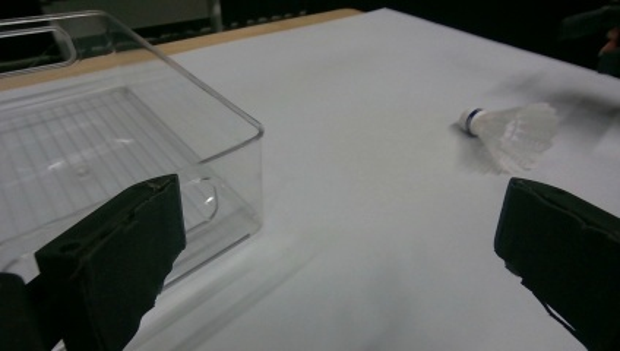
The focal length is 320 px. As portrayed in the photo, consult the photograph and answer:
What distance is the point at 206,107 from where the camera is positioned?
20.9cm

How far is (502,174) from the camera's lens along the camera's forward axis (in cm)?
28.5

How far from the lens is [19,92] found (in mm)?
311

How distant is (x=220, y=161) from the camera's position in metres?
0.153

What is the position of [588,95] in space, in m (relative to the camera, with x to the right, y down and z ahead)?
(0.383, -0.110, 0.433)

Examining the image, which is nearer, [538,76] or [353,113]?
[353,113]

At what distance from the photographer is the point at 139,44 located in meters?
0.257

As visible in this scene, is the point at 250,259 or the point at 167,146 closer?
the point at 250,259

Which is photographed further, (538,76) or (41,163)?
(538,76)

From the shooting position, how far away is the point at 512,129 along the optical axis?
0.911ft

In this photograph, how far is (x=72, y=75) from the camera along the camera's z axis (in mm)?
340

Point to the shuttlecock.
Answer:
(513, 132)

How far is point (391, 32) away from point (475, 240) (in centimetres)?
43.7

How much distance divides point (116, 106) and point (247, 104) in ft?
0.417

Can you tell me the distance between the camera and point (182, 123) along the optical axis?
10.12 inches

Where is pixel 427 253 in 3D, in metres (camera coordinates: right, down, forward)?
(0.079, 0.053, 0.214)

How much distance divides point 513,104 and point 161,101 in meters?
0.402

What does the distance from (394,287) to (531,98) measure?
362mm
